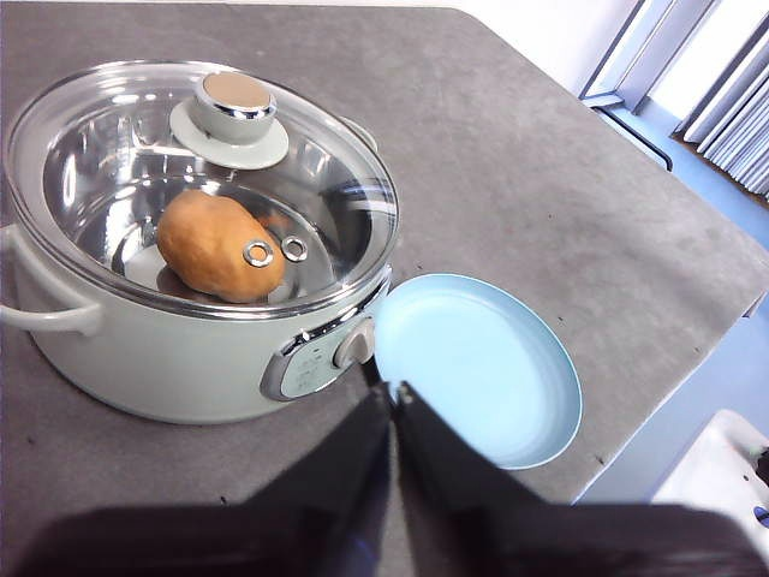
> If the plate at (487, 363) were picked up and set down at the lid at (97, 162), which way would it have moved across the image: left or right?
left
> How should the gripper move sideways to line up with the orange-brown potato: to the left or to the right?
left
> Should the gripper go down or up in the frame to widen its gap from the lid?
down
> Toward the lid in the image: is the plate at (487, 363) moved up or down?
up
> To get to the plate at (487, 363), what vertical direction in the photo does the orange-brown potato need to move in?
down
